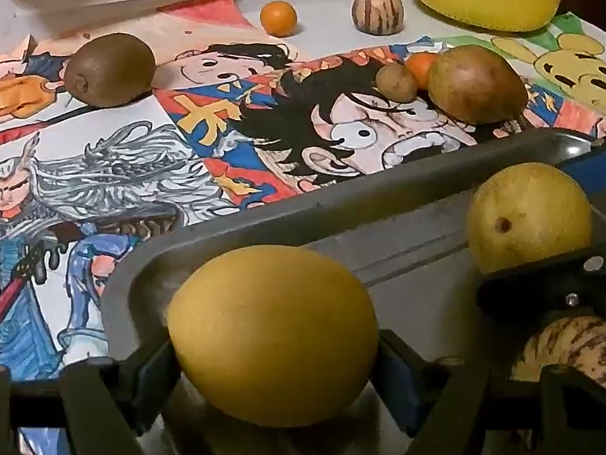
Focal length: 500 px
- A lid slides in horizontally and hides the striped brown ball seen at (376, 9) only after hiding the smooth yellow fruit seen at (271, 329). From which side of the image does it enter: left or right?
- left
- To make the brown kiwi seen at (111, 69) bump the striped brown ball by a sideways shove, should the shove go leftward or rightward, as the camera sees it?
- rightward
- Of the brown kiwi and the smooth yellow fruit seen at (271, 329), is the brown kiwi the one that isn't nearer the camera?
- yes
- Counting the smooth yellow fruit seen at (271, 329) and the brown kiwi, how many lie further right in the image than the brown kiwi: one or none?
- one
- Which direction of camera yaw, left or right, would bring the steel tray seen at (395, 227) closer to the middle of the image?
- right
